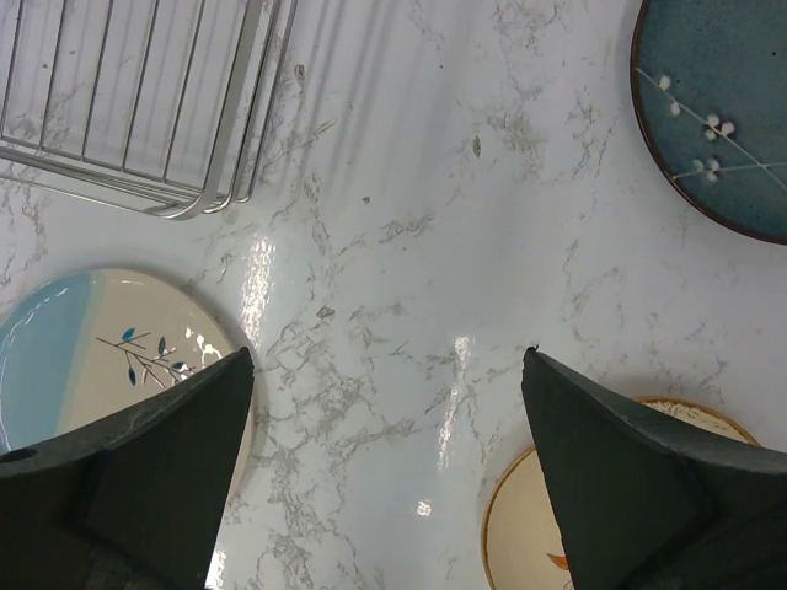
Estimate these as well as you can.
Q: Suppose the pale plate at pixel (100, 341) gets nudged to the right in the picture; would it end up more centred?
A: yes
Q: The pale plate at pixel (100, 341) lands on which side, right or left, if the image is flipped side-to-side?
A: right
